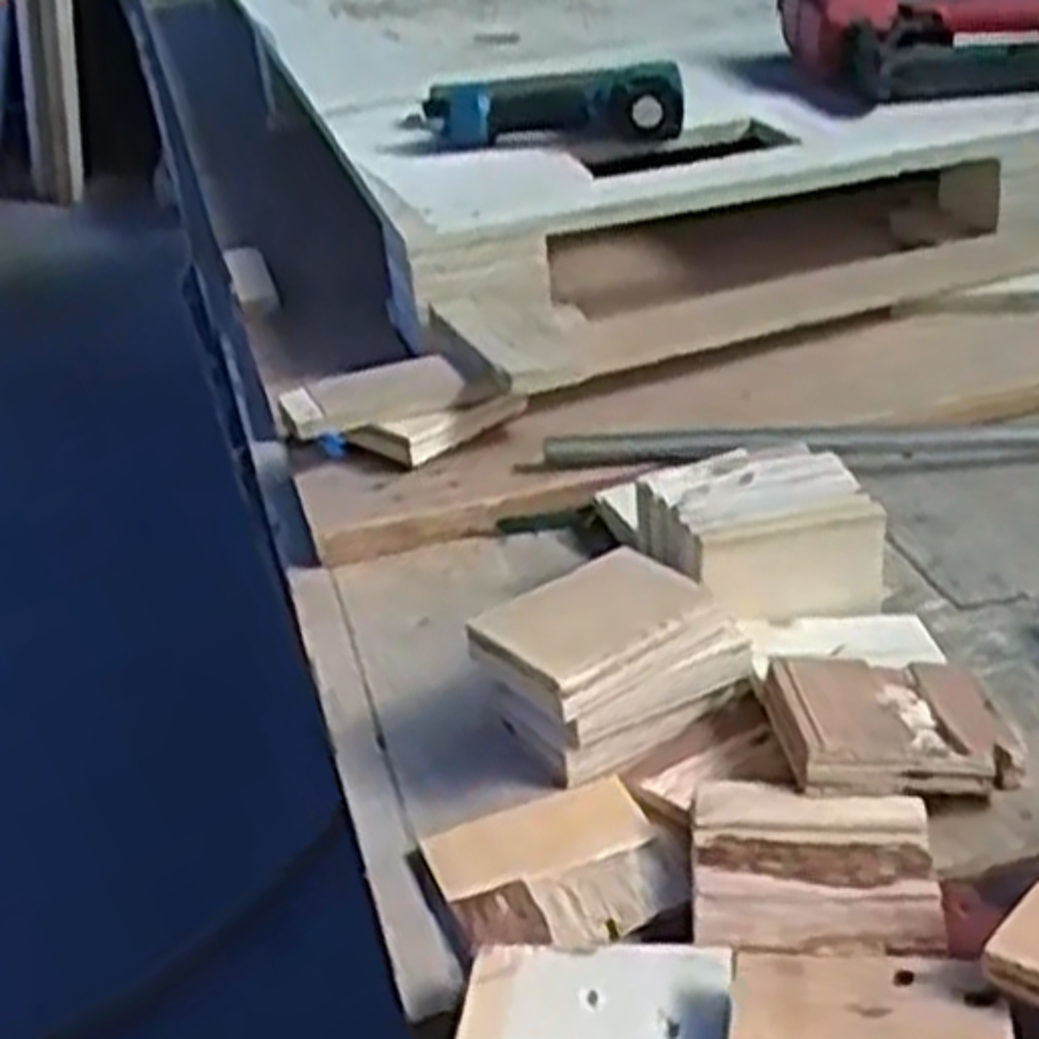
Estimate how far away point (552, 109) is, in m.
1.091
